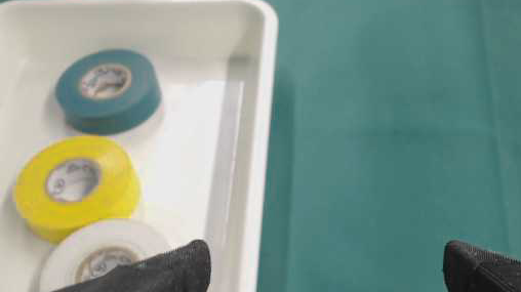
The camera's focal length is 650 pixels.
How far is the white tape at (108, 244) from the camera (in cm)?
37.5
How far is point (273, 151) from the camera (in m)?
0.453
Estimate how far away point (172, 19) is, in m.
0.489
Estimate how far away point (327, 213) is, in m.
0.422
